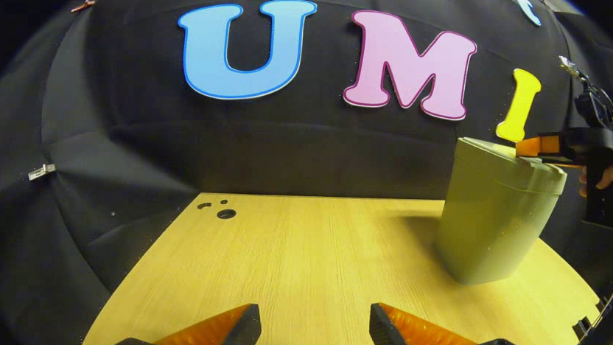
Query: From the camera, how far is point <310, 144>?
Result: Close to 62.4 centimetres.
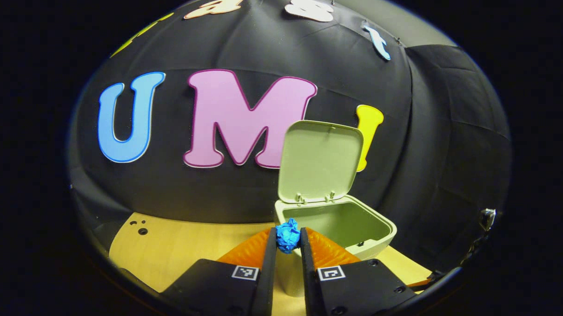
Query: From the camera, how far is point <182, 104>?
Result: Close to 31.3 centimetres.
